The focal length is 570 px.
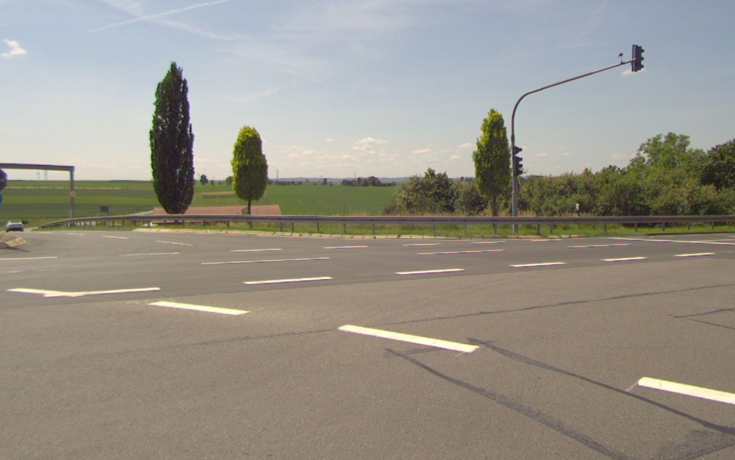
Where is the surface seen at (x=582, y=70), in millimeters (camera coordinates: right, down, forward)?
(8134, -5812, 21241)

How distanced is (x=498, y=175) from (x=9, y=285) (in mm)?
23437

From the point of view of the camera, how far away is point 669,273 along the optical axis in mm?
10550

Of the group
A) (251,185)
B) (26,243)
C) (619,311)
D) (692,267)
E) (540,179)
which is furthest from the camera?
(540,179)

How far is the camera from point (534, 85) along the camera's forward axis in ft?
77.3

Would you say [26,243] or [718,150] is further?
[718,150]

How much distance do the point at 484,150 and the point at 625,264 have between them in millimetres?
17403

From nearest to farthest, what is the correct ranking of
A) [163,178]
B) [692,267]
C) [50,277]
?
[50,277], [692,267], [163,178]

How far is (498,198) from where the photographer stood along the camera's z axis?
1378 inches

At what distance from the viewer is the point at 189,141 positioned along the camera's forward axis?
41858mm

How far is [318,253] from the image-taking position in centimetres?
1480

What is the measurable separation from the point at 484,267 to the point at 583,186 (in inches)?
1064

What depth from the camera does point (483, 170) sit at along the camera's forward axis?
28943mm

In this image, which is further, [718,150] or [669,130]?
[669,130]

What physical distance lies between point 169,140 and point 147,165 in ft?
9.01

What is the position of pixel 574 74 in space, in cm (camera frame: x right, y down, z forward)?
(800, -577, 2169)

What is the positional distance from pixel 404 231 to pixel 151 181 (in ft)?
79.0

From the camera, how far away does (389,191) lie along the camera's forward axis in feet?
138

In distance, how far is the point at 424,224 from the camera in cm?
2779

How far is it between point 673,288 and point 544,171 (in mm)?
29978

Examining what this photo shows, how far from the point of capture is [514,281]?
31.4 feet

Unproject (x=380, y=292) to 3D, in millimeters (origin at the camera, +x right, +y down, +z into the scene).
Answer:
(194, 887, 8552)

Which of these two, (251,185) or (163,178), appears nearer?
(251,185)
